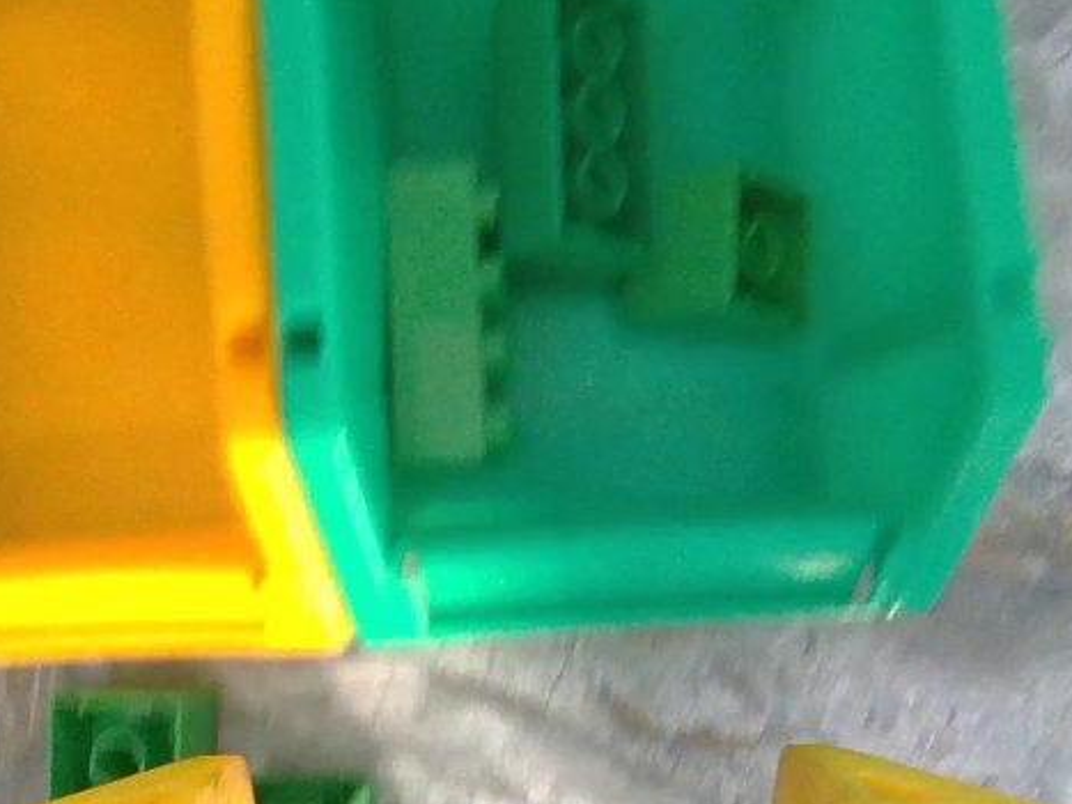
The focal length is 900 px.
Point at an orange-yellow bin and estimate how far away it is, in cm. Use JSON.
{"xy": [30, 465], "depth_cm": 22.4}
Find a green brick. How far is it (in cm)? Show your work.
Pixel: (106, 731)
Edge pixels: (49, 743), (214, 743)
Apparent size = 214 - 49 = 165 px
Physical size ≈ 3.6 cm
Depth = focal length * physical size / apparent size = 900 * 3.6 / 165 = 19.6 cm
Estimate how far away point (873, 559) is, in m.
0.174
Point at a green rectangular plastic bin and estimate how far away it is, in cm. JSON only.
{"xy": [811, 467], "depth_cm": 21.5}
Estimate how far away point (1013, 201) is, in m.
0.140
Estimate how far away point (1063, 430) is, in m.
0.214
